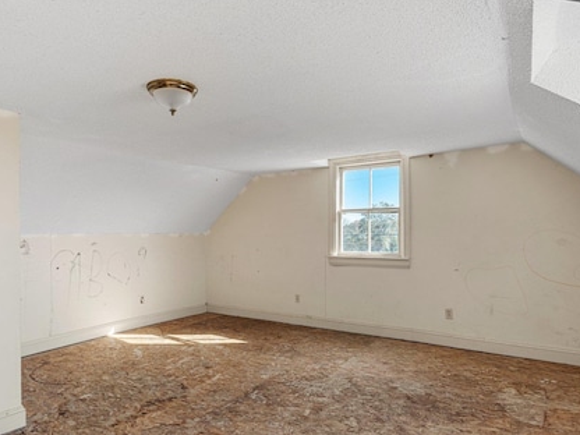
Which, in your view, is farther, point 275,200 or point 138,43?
point 275,200

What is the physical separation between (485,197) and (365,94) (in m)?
2.48

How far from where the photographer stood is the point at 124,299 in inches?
204

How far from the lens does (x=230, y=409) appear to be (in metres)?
2.90

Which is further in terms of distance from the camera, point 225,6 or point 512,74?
point 512,74

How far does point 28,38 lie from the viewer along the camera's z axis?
5.83ft

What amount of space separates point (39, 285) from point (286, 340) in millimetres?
2795

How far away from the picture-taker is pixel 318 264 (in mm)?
5554

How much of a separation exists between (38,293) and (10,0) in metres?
3.58

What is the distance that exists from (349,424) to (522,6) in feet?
8.01

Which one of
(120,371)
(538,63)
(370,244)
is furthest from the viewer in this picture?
(370,244)

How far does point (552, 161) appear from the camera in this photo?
4202mm

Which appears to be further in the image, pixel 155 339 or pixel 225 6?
pixel 155 339

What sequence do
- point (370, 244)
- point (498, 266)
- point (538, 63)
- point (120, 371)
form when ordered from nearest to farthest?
point (538, 63) → point (120, 371) → point (498, 266) → point (370, 244)

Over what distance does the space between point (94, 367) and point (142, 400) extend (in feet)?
3.34

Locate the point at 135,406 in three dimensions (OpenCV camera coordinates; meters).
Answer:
(-1.13, 1.39, 2.90)

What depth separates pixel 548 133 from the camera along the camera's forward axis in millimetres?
3021

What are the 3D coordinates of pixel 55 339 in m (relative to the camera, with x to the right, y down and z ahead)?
(-2.58, 1.34, 4.33)

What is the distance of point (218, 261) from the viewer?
6457 mm

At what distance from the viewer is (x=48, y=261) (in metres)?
4.35

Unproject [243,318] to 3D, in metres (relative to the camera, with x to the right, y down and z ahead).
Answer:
(-0.70, 1.51, 6.07)

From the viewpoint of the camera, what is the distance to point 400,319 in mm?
4950

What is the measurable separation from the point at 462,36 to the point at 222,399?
275cm
